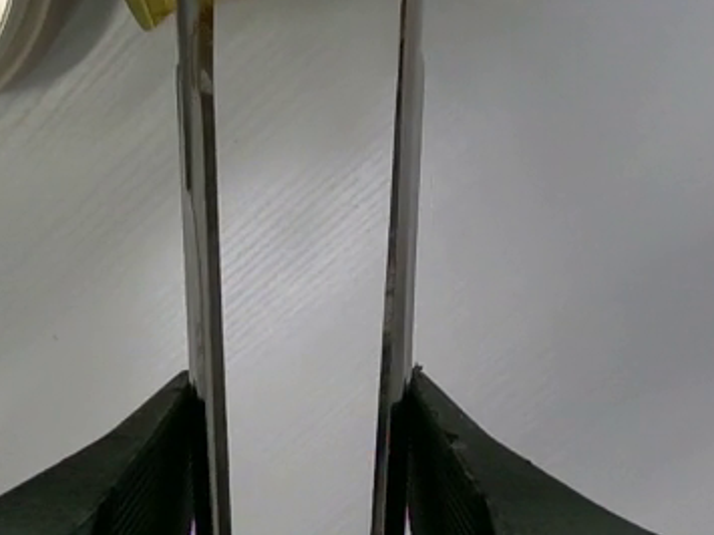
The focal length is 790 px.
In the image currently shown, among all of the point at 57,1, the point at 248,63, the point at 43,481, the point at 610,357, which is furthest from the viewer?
the point at 610,357

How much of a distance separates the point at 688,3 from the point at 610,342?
125mm

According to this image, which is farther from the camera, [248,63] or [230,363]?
[230,363]

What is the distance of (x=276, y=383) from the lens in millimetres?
305

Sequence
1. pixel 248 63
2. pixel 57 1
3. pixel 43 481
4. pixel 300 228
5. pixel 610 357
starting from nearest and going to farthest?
pixel 43 481 → pixel 57 1 → pixel 248 63 → pixel 300 228 → pixel 610 357

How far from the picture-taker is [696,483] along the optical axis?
1.101ft

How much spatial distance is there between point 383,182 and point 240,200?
0.051 m

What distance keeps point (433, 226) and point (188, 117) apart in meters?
0.094

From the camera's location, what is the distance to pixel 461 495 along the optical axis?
0.090 meters

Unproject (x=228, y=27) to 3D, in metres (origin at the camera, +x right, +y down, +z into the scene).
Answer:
(-0.042, -0.078, 0.257)

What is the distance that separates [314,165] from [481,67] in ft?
0.214

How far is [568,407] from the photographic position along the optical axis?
31.7 cm

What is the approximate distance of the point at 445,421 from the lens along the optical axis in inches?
4.58

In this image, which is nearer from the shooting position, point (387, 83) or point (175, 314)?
point (387, 83)

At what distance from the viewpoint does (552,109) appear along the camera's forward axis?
27.4 centimetres

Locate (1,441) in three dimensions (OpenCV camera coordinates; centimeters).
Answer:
(-14.3, 7.0, 30.7)

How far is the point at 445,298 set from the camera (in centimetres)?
29.7

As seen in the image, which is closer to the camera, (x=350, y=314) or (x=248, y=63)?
(x=248, y=63)

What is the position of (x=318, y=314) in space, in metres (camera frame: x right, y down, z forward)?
(-0.015, 0.018, 0.296)

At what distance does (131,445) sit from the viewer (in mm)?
101

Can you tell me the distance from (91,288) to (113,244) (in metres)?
0.020

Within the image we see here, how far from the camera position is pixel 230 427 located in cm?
31.1
